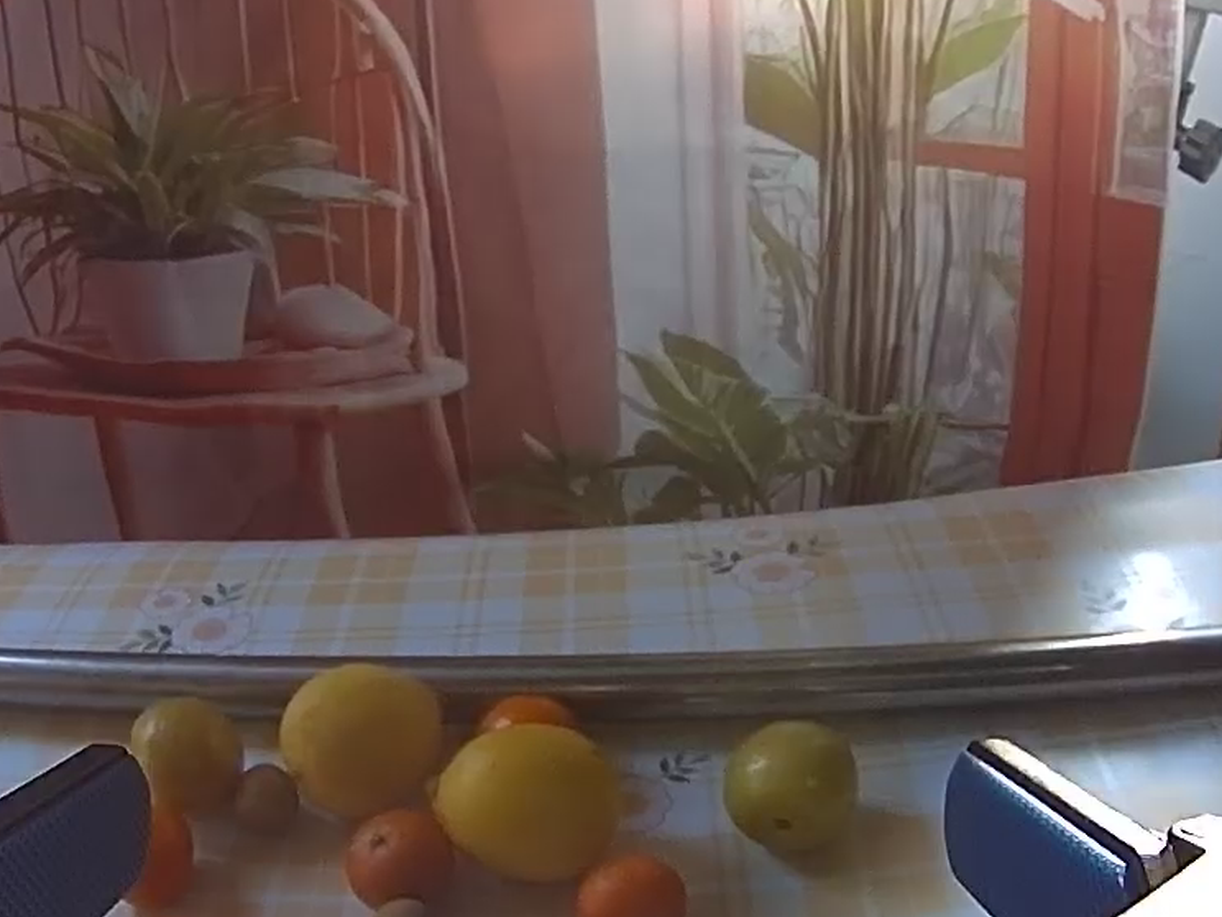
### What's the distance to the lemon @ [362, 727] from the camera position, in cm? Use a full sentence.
The depth of the lemon @ [362, 727] is 43.5 centimetres.

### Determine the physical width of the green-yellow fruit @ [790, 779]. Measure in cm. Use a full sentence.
The green-yellow fruit @ [790, 779] measures 4.6 centimetres across.

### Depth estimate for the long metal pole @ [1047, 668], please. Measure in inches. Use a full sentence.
In camera coordinates, the long metal pole @ [1047, 668] has a depth of 18.1 inches.

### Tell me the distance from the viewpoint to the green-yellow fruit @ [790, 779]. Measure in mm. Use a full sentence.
The green-yellow fruit @ [790, 779] lies at roughly 403 millimetres from the camera.

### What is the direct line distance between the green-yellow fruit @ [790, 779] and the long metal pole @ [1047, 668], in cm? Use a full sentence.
The vector from the green-yellow fruit @ [790, 779] to the long metal pole @ [1047, 668] has a length of 13.2 centimetres.

